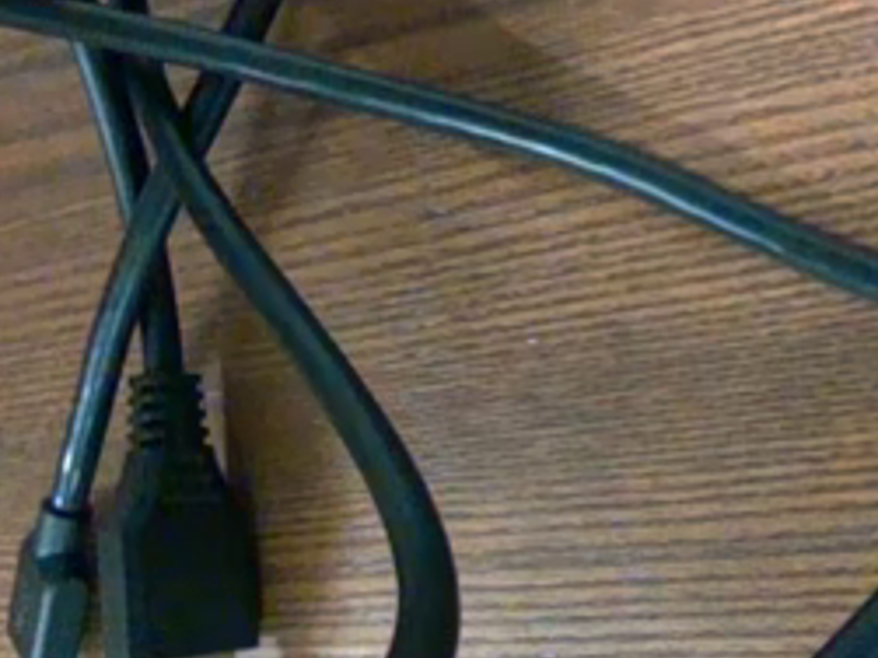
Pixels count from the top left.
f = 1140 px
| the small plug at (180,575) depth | 16.5 centimeters. |
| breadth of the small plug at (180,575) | 2.1 centimeters. |
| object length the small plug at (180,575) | 4.2 centimeters. |
